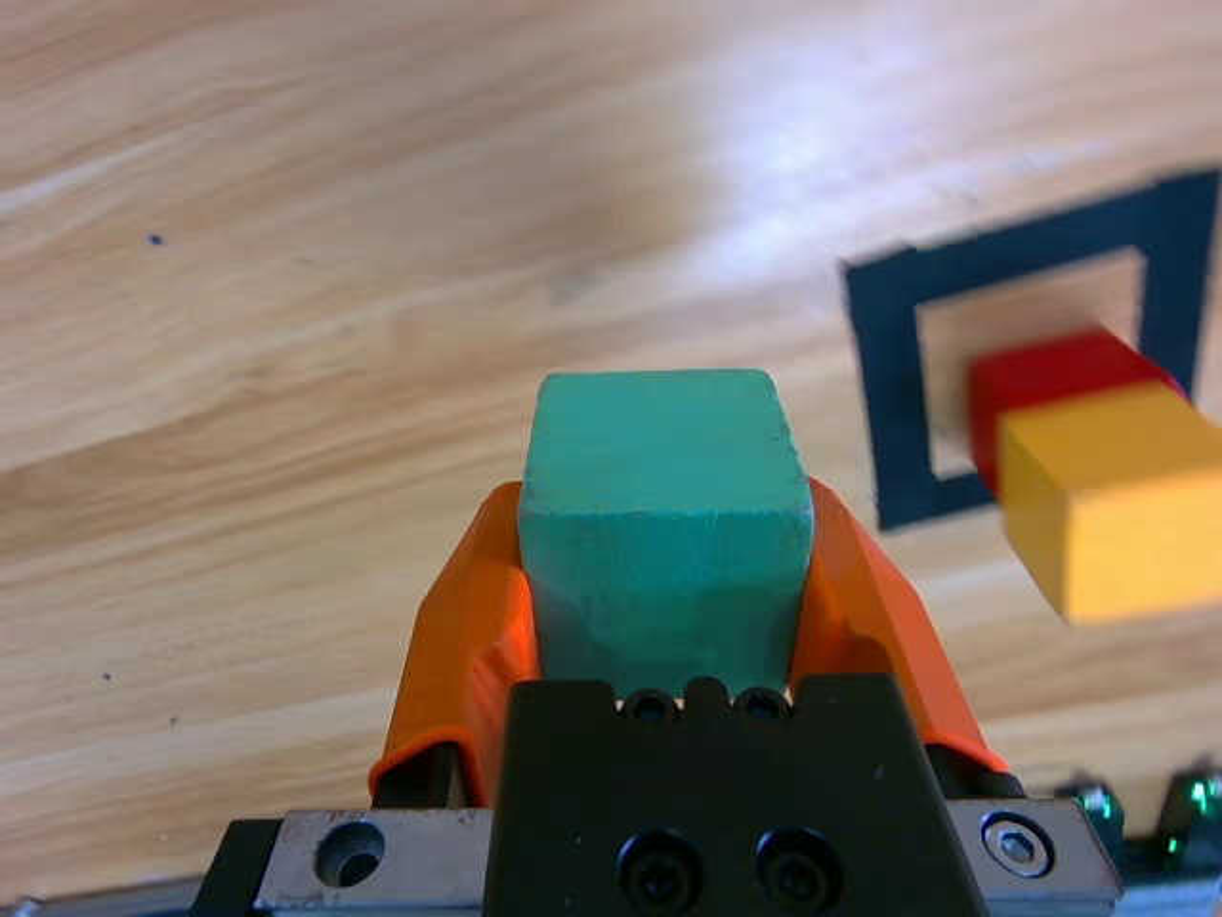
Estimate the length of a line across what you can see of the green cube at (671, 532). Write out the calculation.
Actual size: about 4.1 cm
Opposite edges: (520, 537), (814, 528)
Size in pixels = sqrt((814 - 520)^2 + (537 - 528)^2) = 294 px
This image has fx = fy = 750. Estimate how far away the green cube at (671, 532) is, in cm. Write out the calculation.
Depth = focal length * actual size / size in pixels = 750 * 4.1 / 294 = 10.5 cm
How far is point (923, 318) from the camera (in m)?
0.225
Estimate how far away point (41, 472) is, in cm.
26.3
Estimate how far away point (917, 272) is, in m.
0.217
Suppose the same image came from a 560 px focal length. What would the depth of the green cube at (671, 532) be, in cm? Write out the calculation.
Depth = focal length * actual size / size in pixels = 560 * 4.1 / 294 = 7.8 cm
